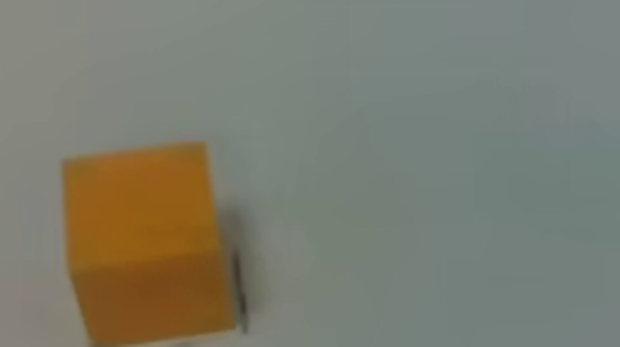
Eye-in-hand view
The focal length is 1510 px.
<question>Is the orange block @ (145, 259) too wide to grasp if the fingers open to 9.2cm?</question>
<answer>no</answer>
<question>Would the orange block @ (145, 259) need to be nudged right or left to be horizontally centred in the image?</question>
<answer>right</answer>
